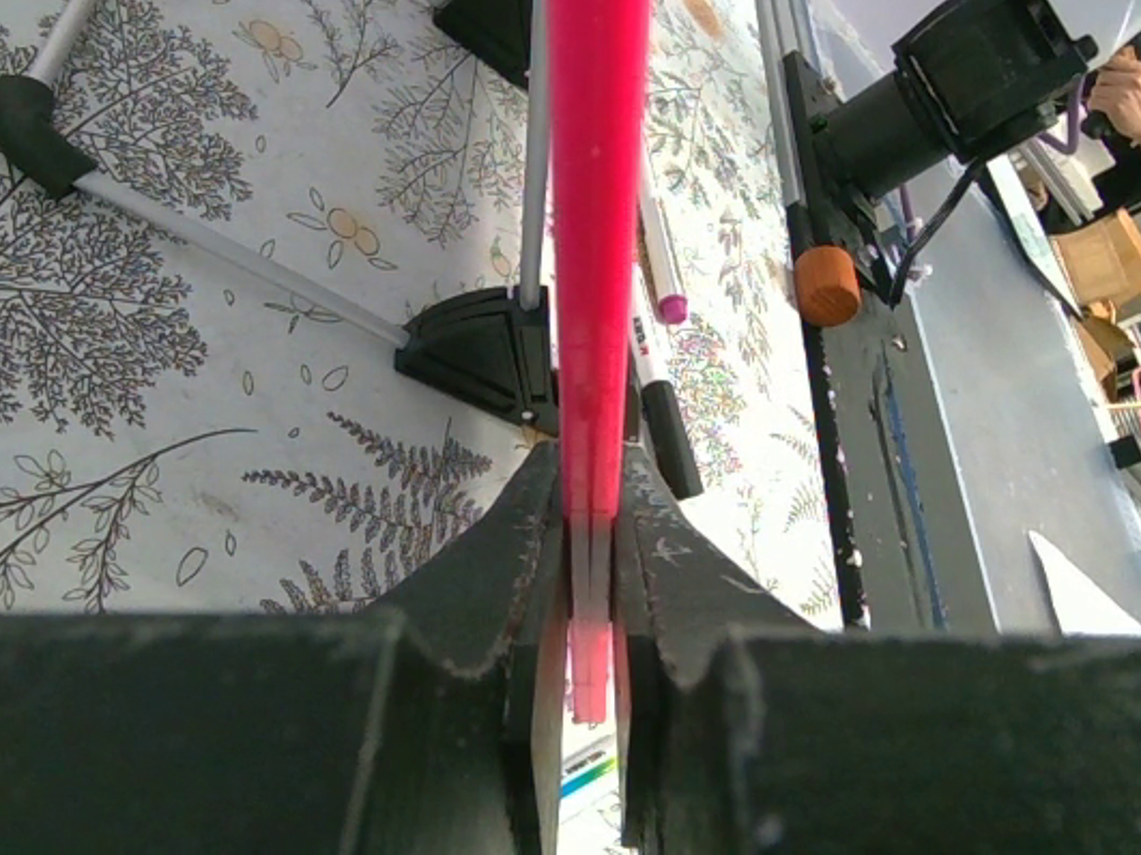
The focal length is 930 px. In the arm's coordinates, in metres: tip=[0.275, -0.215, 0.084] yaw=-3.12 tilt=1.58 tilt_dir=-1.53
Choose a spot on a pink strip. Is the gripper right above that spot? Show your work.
Pink strip: at (587, 258)
Spot straight below the gripper: (334, 612)
Error right in the image ≈ -0.051 m (measured parallel to the ground, though from here the point appears right of the landing spot)
Error up in the image ≈ -0.031 m (measured parallel to the ground, though from here the point appears above the landing spot)
Image right, in the arm's axes = (cos(yaw), sin(yaw)) = (cos(-3.12), sin(-3.12)) = (-1.000, -0.022)
Image up, in the arm's axes = (-sin(yaw), cos(yaw)) = (0.022, -1.000)
Move = error right · image right + error up · image up = -0.051 · (-1.000, -0.022) + (-0.031) · (0.022, -1.000) = (0.050, 0.032) m
Goal = tip + move = (0.275, -0.215) + (0.050, 0.032) = (0.325, -0.183) m
Length of the move = √(0.050² + 0.032²) = 0.059 m
Lined up (within 0.02 m)? 0.059 ≥ 0.02, so no
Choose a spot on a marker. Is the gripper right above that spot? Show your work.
Marker: at (662, 415)
Spot straight below the gripper: (334, 612)
Error right in the image ≈ 0.099 m
Error up in the image ≈ 0.101 m
Image right, in the arm's axes = (cos(yaw), sin(yaw)) = (cos(-3.12), sin(-3.12)) = (-1.000, -0.022)
Image up, in the arm's axes = (-sin(yaw), cos(yaw)) = (0.022, -1.000)
Move = error right · image right + error up · image up = 0.099 · (-1.000, -0.022) + 0.101 · (0.022, -1.000) = (-0.097, -0.103) m
Goal = tip + move = (0.275, -0.215) + (-0.097, -0.103) = (0.178, -0.318) m
Length of the move = √((-0.097)² + (-0.103)²) = 0.141 m
Lined up (within 0.02 m)? 0.141 ≥ 0.02, so no
